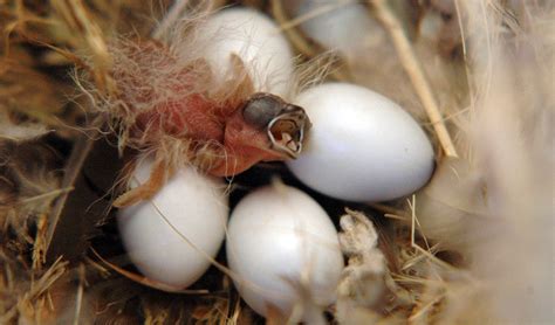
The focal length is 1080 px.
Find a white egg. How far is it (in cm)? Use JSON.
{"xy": [361, 145], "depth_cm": 11.1}
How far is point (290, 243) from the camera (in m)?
0.11
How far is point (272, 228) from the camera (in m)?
0.11
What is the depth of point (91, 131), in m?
0.12
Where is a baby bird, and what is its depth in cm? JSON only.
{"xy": [197, 116], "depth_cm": 11.4}
